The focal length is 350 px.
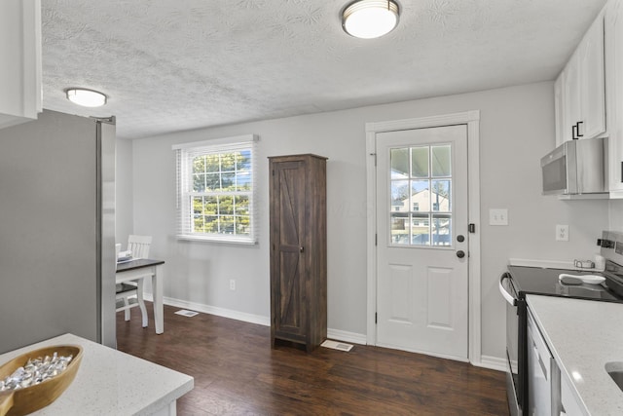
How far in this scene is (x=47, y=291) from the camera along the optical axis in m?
1.31

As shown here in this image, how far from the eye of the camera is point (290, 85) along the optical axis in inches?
109

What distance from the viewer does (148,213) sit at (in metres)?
4.96

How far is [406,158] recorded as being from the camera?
320 cm

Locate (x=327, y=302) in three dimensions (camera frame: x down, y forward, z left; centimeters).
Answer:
(96, 356, -16)

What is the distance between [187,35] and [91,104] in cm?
162

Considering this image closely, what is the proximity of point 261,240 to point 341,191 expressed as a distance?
114cm

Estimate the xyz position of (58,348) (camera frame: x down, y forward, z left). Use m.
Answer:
(0.42, 1.05, 0.76)

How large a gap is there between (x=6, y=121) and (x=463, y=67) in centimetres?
255

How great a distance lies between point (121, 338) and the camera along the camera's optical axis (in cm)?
355

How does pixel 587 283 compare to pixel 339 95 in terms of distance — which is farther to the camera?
pixel 339 95

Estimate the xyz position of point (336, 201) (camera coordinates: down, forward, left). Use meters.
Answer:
(-0.07, 3.52, -0.25)

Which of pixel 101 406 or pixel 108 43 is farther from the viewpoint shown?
pixel 108 43

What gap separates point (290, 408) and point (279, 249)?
141 cm

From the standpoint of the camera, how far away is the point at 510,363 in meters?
2.18

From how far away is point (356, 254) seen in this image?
11.3ft

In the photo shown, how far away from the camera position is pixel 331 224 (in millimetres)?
3545

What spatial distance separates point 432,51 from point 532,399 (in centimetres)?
198

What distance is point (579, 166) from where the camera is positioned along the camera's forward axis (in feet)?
5.65

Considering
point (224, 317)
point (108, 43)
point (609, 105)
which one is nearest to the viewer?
point (609, 105)

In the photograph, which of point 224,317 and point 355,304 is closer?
point 355,304

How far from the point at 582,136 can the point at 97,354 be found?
2.57 m

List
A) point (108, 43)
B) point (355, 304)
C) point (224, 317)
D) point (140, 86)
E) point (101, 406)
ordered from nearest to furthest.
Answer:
point (101, 406), point (108, 43), point (140, 86), point (355, 304), point (224, 317)
